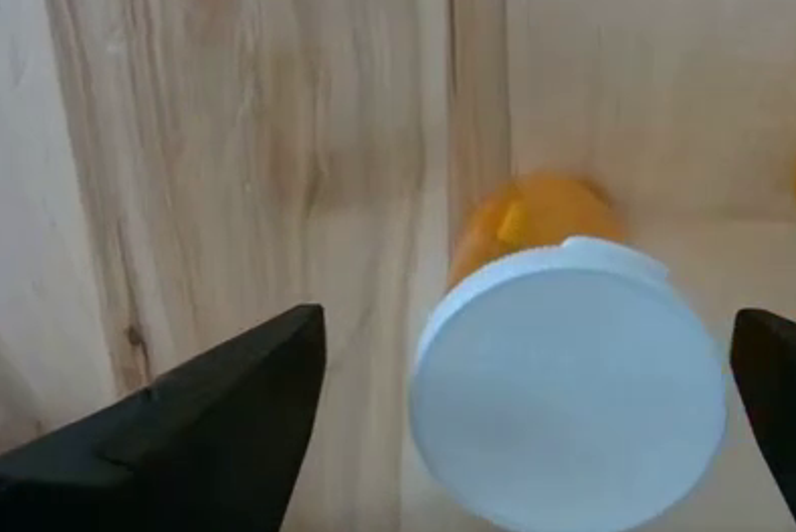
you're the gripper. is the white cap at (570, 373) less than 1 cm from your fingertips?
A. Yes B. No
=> B
